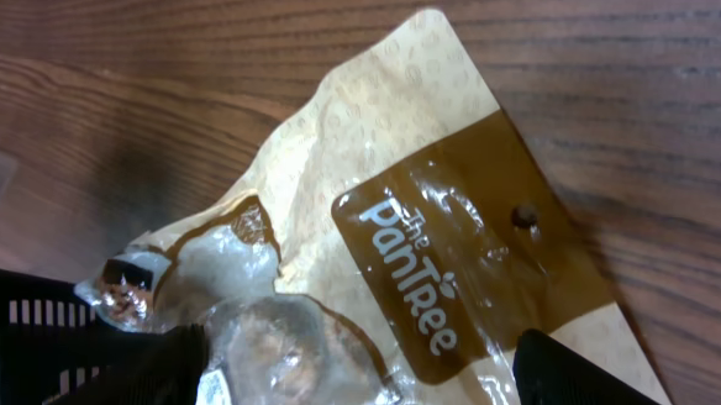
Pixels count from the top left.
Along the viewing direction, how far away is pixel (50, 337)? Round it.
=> About 13 cm from the camera.
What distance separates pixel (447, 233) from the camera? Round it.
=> Estimated at 13 cm.
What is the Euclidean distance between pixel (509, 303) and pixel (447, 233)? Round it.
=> They're about 3 cm apart.
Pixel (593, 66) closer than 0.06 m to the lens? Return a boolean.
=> false
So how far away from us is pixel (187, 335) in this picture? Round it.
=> It's 9 cm away.
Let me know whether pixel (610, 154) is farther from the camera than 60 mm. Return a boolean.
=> true
